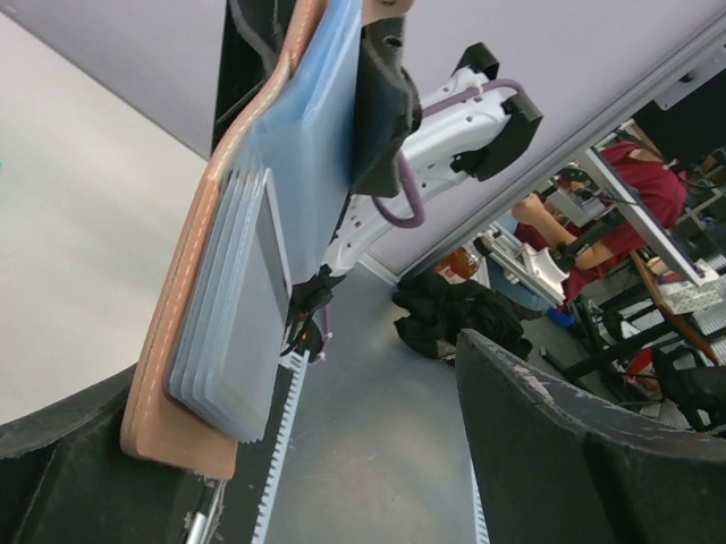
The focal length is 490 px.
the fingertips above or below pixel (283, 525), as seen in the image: above
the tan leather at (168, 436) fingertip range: 6.3 cm
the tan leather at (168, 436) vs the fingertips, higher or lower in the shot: lower
